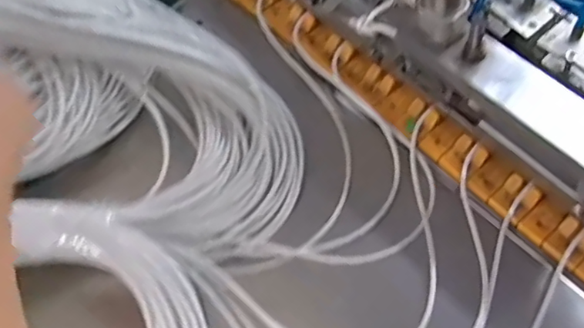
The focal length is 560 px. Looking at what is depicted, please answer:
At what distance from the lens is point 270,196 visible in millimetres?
427

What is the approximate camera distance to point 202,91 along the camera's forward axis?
1.563ft

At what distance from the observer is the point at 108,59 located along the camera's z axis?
48.4 cm

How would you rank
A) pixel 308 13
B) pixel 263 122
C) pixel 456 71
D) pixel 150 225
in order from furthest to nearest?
1. pixel 308 13
2. pixel 263 122
3. pixel 150 225
4. pixel 456 71

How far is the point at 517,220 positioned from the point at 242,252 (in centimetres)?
20.0

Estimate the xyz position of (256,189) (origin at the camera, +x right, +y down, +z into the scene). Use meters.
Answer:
(-0.024, 0.020, 0.431)

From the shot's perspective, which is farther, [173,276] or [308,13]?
[308,13]

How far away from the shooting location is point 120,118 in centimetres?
49.9

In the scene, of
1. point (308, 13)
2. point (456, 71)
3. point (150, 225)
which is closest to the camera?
point (456, 71)

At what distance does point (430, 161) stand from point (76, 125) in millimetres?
277

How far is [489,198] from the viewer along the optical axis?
1.317ft

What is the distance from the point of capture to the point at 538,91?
0.354 meters

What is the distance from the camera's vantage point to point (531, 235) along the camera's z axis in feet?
1.249

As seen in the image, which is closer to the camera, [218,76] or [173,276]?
[173,276]

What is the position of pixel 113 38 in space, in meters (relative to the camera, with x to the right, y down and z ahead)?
(-0.133, -0.095, 0.477)

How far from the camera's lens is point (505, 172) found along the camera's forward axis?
403mm

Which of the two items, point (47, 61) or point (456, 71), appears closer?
point (456, 71)

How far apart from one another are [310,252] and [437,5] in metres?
0.188

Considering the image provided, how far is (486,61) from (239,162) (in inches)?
7.79

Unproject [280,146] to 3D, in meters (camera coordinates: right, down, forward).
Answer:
(-0.006, -0.012, 0.444)

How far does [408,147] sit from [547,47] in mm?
128

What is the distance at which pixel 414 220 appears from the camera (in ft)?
1.304
